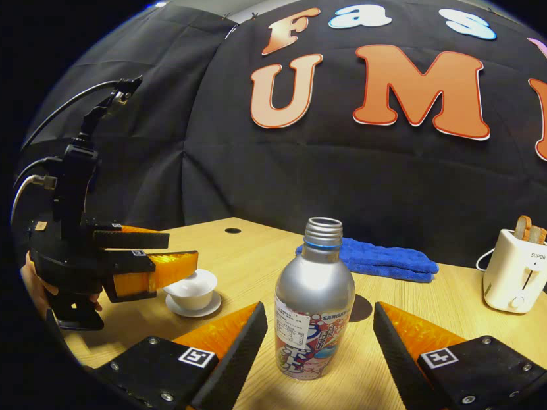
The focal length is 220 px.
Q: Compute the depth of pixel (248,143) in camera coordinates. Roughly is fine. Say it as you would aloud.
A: twenty-six inches
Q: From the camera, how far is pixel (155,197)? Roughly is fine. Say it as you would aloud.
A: thirty-two inches
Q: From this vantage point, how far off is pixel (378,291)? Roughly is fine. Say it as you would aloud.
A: twelve inches
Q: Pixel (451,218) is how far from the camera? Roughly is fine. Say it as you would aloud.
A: fourteen inches
